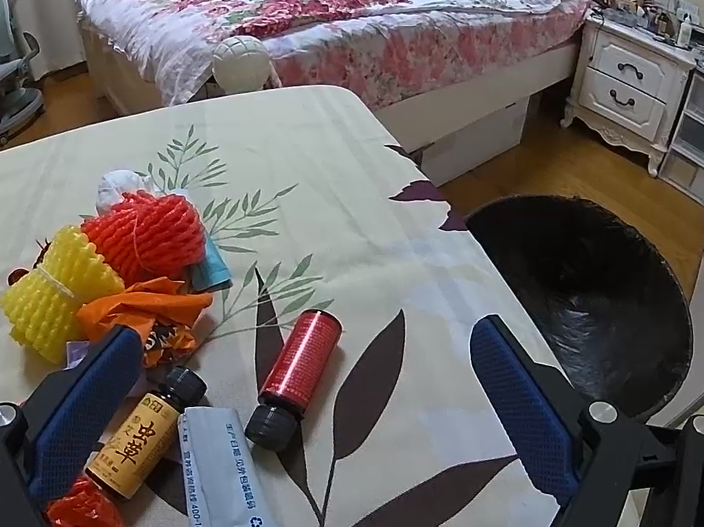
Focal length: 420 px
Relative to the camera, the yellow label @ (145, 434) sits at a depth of 0.153 meters.
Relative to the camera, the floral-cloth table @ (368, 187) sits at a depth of 0.323 meters.
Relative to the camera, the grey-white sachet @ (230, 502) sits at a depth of 0.133 meters.
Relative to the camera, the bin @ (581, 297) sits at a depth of 0.413 meters.
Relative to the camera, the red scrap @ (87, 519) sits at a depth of 0.113 meters.
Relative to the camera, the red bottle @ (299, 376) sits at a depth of 0.178 meters.
